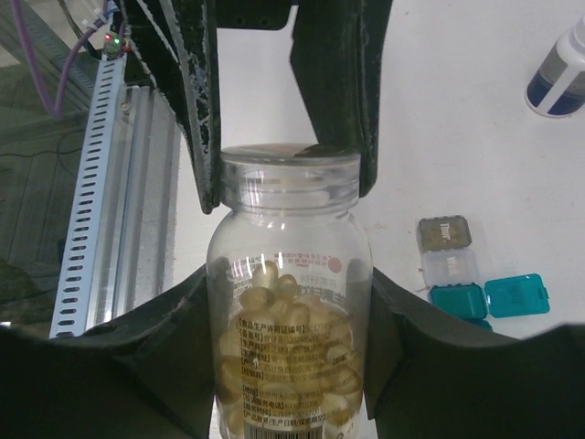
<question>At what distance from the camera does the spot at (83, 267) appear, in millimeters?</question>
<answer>The depth is 368 millimeters.</answer>
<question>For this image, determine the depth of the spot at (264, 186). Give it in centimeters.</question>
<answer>8.6 centimeters from the camera.</answer>
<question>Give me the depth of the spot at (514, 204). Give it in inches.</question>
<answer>12.5 inches from the camera.</answer>
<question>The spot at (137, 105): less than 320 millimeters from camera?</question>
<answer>no</answer>
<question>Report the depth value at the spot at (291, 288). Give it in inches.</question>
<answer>I'd estimate 3.5 inches.</answer>
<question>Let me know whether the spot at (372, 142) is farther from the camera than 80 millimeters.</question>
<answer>yes</answer>
